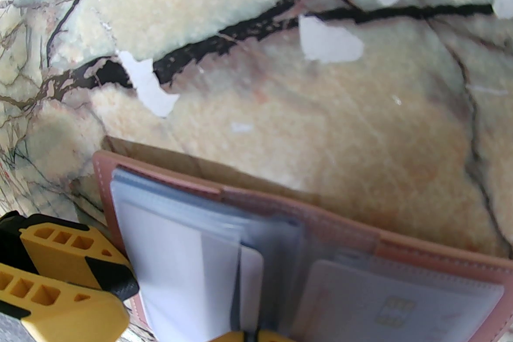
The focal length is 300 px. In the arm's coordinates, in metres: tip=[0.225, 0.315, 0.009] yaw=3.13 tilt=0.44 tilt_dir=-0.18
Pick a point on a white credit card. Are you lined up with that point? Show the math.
White credit card: at (252, 279)
Where the gripper would land: (258, 318)
Error right in the picture ~ -0.002 m
Error up in the picture ~ 0.019 m
Picture right, in the arm's axes = (cos(yaw), sin(yaw)) = (cos(3.13), sin(3.13)) = (-1.000, 0.012)
Picture up, in the arm's axes = (-sin(yaw), cos(yaw)) = (-0.012, -1.000)
Move = error right * picture right + error up * picture up = -0.002 * (-1.000, 0.012) + 0.019 * (-0.012, -1.000) = (0.002, -0.019) m
Target = tip + move = (0.225, 0.315) + (0.002, -0.019) = (0.227, 0.296) m
Distance to move = sqrt(0.002**2 + (-0.019)**2) = 0.019 m
Lined up (within 0.02 m)? 0.019 < 0.02, so yes
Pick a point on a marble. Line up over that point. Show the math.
Marble: at (332, 43)
Where the gripper would land: (258, 318)
Error right in the picture ~ 0.013 m
Error up in the picture ~ 0.084 m
Picture right, in the arm's axes = (cos(yaw), sin(yaw)) = (cos(3.13), sin(3.13)) = (-1.000, 0.012)
Picture up, in the arm's axes = (-sin(yaw), cos(yaw)) = (-0.012, -1.000)
Move = error right * picture right + error up * picture up = 0.013 * (-1.000, 0.012) + 0.084 * (-0.012, -1.000) = (-0.014, -0.084) m
Target = tip + move = (0.225, 0.315) + (-0.014, -0.084) = (0.211, 0.231) m
Distance to move = sqrt((-0.014)**2 + (-0.084)**2) = 0.085 m
Lined up already (within 0.02 m)? 0.085 >= 0.02, so no
